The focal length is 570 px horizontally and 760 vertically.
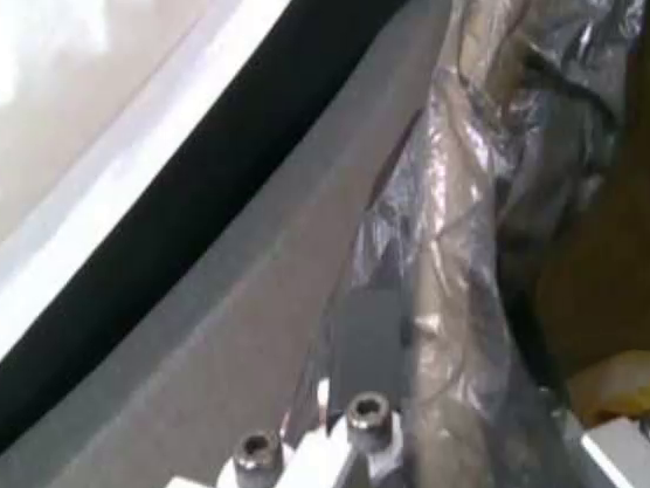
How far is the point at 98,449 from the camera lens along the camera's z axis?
0.41m

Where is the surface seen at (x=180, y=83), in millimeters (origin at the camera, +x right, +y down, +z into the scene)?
(-88, -74, 362)

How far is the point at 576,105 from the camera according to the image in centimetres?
13.4

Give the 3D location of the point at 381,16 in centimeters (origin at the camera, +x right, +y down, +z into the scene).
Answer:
(6.1, -17.9, 60.0)

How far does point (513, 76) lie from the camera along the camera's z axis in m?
0.13

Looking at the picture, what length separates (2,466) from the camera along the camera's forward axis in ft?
1.42

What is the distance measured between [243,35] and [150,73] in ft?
0.21

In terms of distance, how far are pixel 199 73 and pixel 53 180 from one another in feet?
0.32

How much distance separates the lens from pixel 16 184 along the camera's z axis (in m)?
0.32

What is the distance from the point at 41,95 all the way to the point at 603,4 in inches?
10.76

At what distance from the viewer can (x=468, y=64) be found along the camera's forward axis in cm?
12.6

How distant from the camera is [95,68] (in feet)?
1.05

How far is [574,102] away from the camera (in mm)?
134

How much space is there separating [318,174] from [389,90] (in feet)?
0.40

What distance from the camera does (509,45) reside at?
12.7cm

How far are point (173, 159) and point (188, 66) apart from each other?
0.07m

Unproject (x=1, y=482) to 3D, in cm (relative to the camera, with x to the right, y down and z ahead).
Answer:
(-23.1, 12.9, 43.0)
